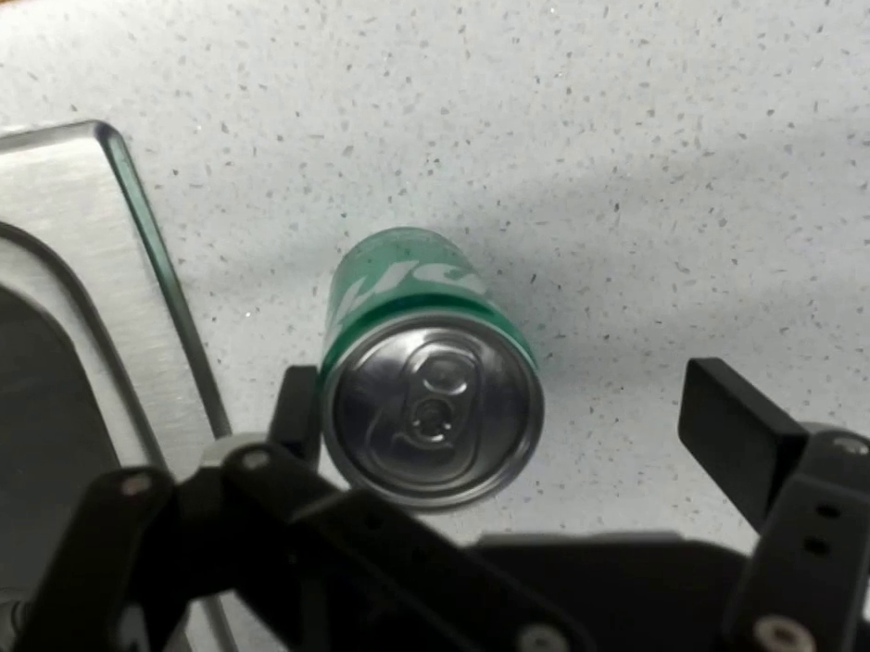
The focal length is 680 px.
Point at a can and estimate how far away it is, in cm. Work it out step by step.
Location: (430, 380)
Edges: (321, 369), (535, 369)
Span in pixels = 535 - 321 = 214 px
Real span ≈ 4.7 cm
Distance = focal length · real span / span in pixels = 680 · 4.7 / 214 = 14.9 cm
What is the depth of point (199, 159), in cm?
24.3
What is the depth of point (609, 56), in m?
0.236
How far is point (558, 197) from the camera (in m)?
0.251
